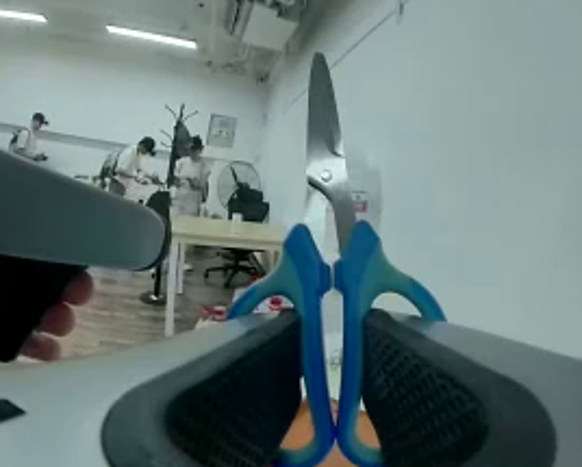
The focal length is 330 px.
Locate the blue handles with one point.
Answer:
(357, 283)

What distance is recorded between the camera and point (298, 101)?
3350mm

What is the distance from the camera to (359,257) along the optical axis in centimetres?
11.5

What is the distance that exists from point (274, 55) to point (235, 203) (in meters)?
2.353

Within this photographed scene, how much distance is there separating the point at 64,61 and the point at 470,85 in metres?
6.005

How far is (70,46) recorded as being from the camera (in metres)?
4.372

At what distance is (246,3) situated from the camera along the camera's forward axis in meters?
2.796

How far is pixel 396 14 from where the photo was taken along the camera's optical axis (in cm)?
140.1

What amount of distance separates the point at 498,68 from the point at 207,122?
194.74 inches

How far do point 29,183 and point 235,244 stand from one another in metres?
2.243

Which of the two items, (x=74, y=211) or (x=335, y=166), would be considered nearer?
(x=74, y=211)

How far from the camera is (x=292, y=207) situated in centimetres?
321.8

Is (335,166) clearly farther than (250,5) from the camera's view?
No

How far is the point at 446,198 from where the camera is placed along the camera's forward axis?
1.081 m

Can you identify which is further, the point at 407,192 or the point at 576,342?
the point at 407,192

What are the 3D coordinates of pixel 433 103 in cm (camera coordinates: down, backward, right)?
(-50.0, -114.5, 56.2)

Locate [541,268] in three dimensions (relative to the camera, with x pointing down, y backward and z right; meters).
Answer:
(0.118, -0.707, 0.622)

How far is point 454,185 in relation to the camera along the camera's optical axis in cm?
103.4
